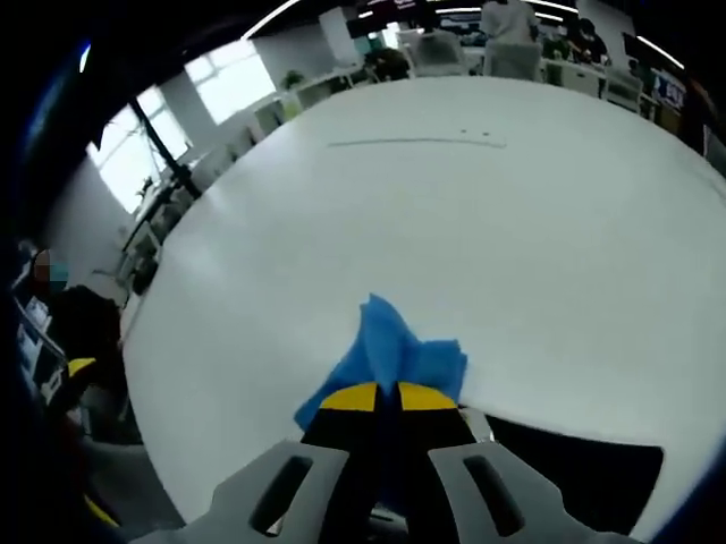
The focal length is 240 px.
<question>Is the camera closer to the surface at 304,158 than to the blue cloth at pixel 391,351? Answer yes or no.</question>
<answer>No</answer>
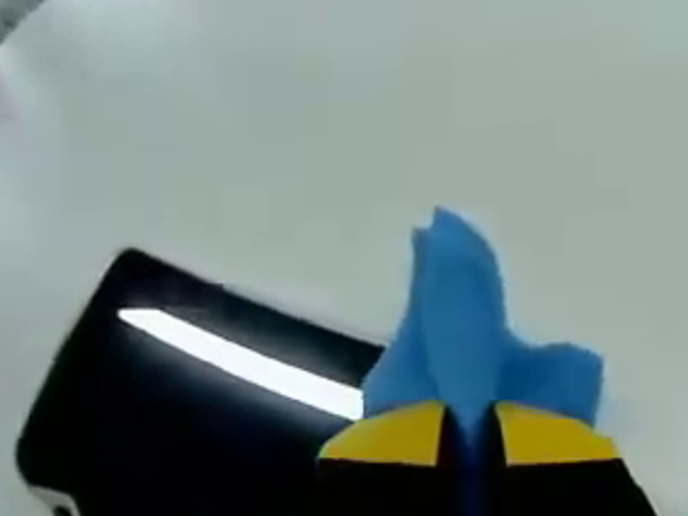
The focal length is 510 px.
<question>Is the camera closer to the blue cloth at pixel 461,325 than to the surface at 284,289? Answer yes or no.</question>
<answer>Yes</answer>
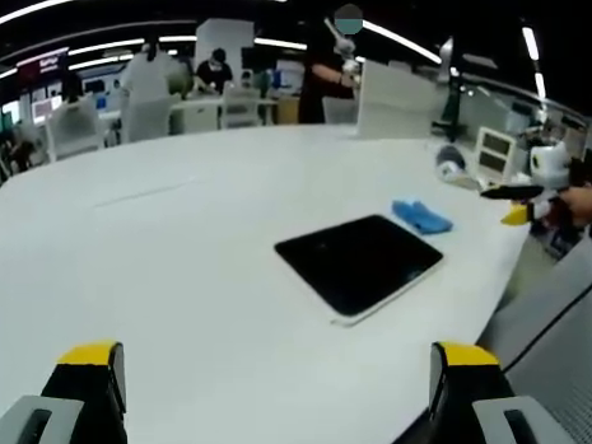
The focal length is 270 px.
<question>Is the camera closer to the white table at pixel 167,247 than to the cloth at pixel 422,216? Answer yes or no.</question>
<answer>Yes</answer>
